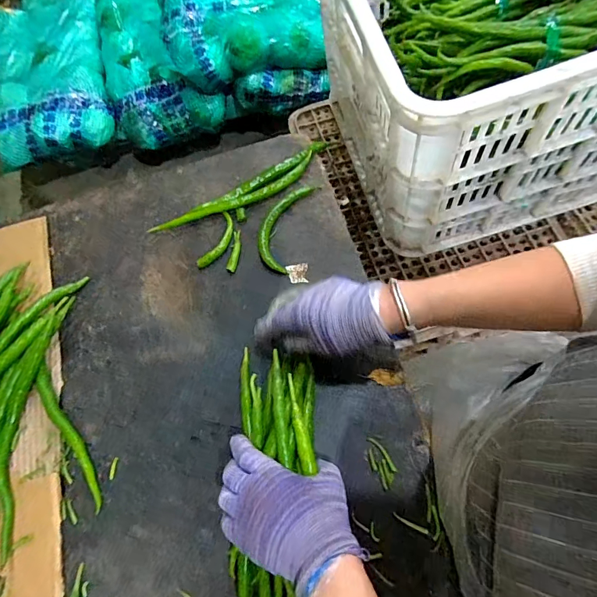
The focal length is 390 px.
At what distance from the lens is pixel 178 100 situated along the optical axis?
1.35 meters

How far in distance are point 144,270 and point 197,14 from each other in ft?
3.71

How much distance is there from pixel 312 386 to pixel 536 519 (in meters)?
0.24

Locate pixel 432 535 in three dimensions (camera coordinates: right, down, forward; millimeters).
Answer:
(135, 239, 392)

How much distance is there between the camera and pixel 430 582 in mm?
381

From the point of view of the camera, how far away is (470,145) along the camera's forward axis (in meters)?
0.41

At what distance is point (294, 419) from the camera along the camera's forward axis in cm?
39.3

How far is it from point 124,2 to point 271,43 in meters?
0.61

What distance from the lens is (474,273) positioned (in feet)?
1.16

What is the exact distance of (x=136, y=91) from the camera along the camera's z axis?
1351mm

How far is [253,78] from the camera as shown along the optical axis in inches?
53.15

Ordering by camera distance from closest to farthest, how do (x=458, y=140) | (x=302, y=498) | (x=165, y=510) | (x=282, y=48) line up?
(x=302, y=498) → (x=458, y=140) → (x=165, y=510) → (x=282, y=48)

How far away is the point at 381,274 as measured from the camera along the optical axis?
28.91 inches

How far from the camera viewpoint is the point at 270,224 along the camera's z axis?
1.719ft

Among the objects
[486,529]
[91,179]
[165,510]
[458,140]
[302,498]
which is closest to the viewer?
[486,529]

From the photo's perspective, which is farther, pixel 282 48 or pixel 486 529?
pixel 282 48

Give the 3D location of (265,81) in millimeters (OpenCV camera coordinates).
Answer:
(-115, -759, 1361)

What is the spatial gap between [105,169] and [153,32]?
54.0 centimetres

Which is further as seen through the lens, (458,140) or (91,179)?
(91,179)

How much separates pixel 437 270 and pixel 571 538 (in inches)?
21.67

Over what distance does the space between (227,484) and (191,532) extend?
0.296 ft

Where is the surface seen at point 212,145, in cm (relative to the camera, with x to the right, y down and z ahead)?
(-33.9, -59.9, 152.5)
